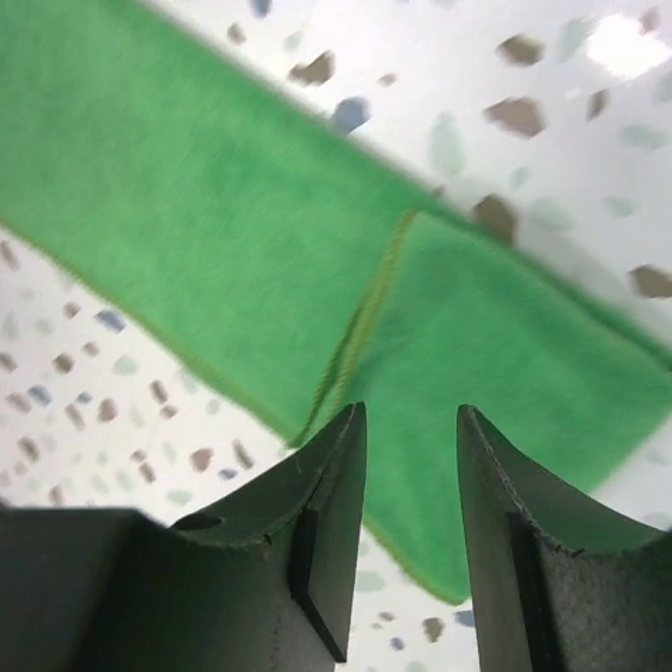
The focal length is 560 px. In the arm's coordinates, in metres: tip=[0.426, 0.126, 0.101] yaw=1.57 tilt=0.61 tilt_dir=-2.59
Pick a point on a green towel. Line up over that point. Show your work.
Green towel: pixel (237, 227)
Where the gripper would land: (485, 324)
Gap right in the image ≈ -0.115 m
Gap up in the image ≈ 0.032 m
Image right, in the arm's axes = (cos(yaw), sin(yaw)) = (cos(1.57), sin(1.57)) = (0.001, 1.000)
Image up, in the arm's axes = (-sin(yaw), cos(yaw)) = (-1.000, 0.001)
Move = gap right * image right + gap up * image up = -0.115 * (0.001, 1.000) + 0.032 * (-1.000, 0.001) = (-0.032, -0.115) m
Target = tip + move = (0.426, 0.126) + (-0.032, -0.115) = (0.394, 0.011) m
Distance to move = sqrt((-0.032)^2 + (-0.115)^2) = 0.119 m
Already lined up (within 0.02 m)? 0.119 >= 0.02, so no
